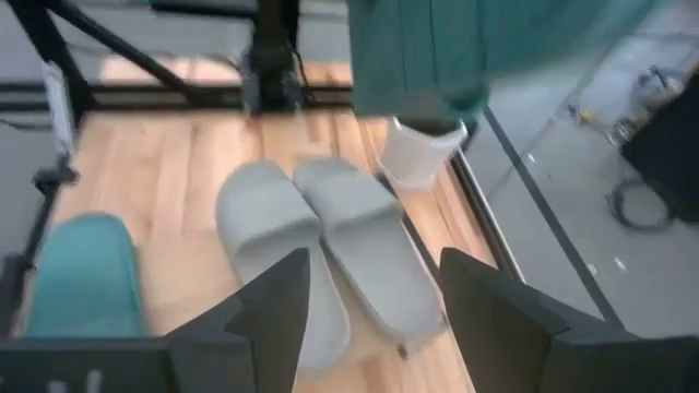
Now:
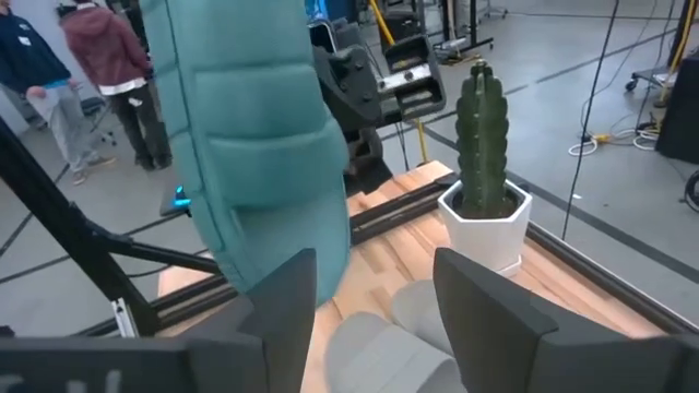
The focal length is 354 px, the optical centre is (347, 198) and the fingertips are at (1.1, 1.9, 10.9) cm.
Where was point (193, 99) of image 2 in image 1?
out of view
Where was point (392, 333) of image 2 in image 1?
[283, 184]
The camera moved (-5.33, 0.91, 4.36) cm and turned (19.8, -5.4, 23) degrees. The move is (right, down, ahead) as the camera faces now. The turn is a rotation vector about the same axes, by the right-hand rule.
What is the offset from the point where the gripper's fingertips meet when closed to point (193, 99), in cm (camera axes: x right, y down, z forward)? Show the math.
Same point in image 1: out of view, so can't triangulate
Depth by eye ~ 13.0 cm
Right of the camera = (x - centre x) * depth / focal length = (193 - 347) * 13.0 / 354 = -5.7 cm
Down from the camera = (y - centre y) * depth / focal length = (99 - 198) * 13.0 / 354 = -3.6 cm
From the fingertips = (right, down, depth) - fingertips = (-5.7, -3.6, 13.0) - (1.1, 1.9, 10.9) = (-6.8, -5.5, 2.1) cm
Would the fingertips close on that exact spot? no
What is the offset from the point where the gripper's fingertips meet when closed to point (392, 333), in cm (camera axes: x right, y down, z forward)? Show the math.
Same point in image 1: (283, 184)
Lens distortion: small
With the camera's turn undone = (283, 184) rotated by (-19.8, 5.4, -23) degrees = (339, 327)
Disparity in x = 339 - 392 = -53 px
Pixels from centre = 339 - 347 = -8 px
Depth = (focal length * move right - pixels from centre * move ahead) / disparity = (354 * (-5.33) - (-8) * 4.36) / (-53) = (-1886.82 - (-34.88)) / (-53) = -1851.94 / (-53) = 34.9 cm
Right of the camera = (x - centre x) * depth / focal length = (392 - 347) * 34.9 / 354 = 4.4 cm
Down from the camera = (y - centre y) * depth / focal length = (333 - 198) * 34.9 / 354 = 13.3 cm
From the fingertips = (right, down, depth) - fingertips = (4.4, 13.3, 34.9) - (1.1, 1.9, 10.9) = (3.3, 11.4, 24.0) cm
Would the fingertips close on that exact spot? no
